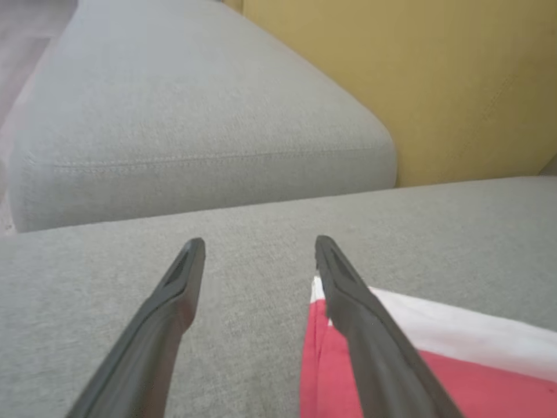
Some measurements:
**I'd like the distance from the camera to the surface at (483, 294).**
191mm

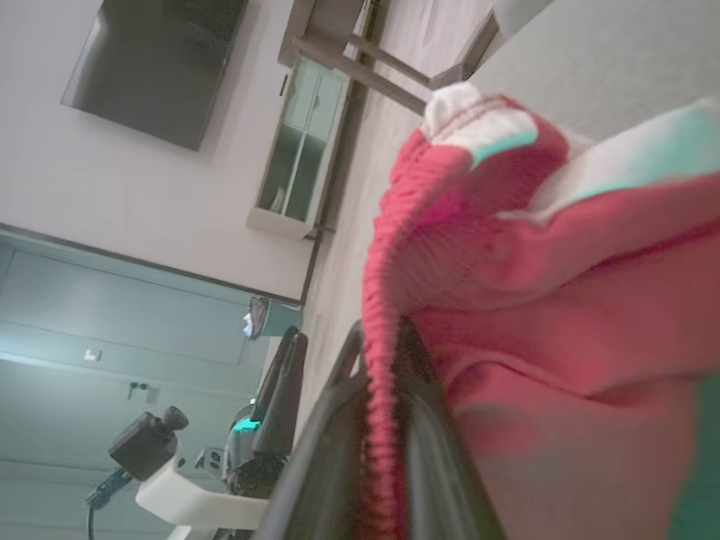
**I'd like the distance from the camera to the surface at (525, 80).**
273mm

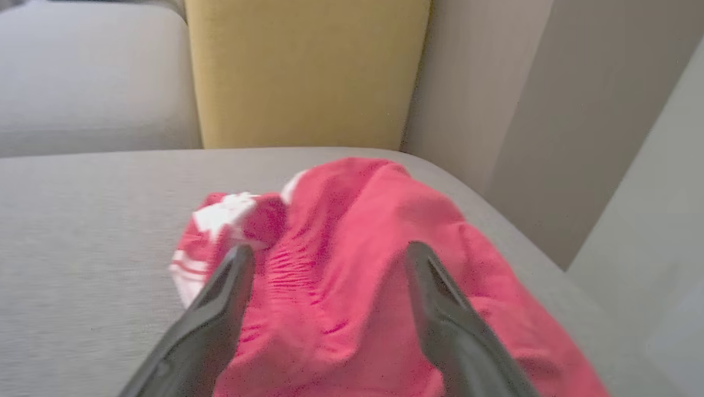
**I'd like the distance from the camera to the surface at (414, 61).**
556mm

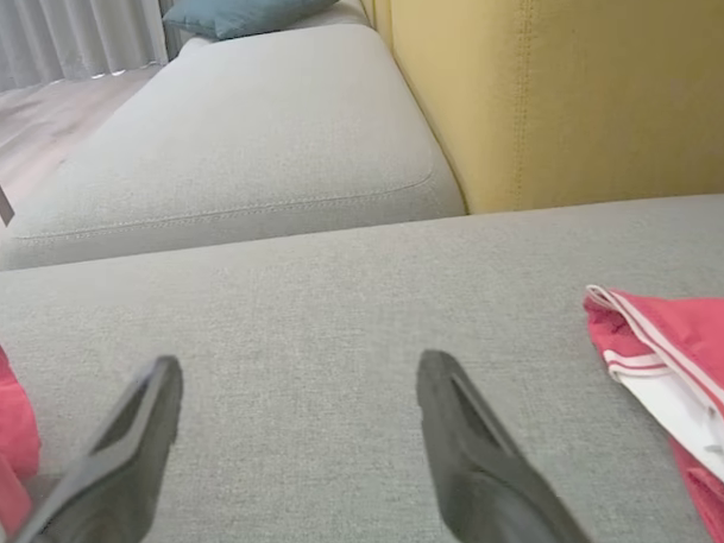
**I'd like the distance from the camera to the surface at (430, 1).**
874mm

